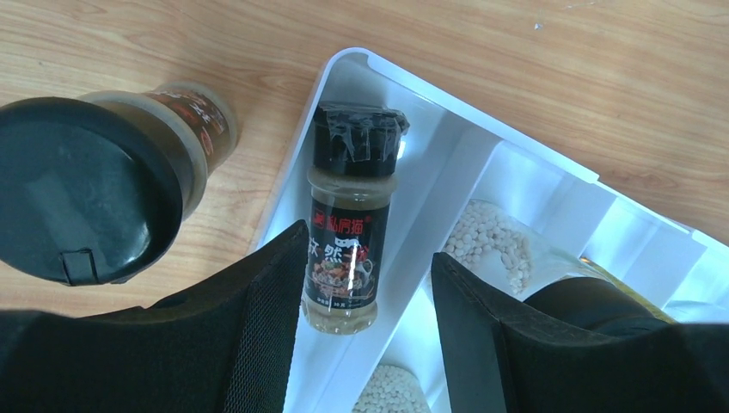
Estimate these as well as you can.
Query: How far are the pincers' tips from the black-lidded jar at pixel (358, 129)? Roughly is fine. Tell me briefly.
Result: My estimate: 50 millimeters.
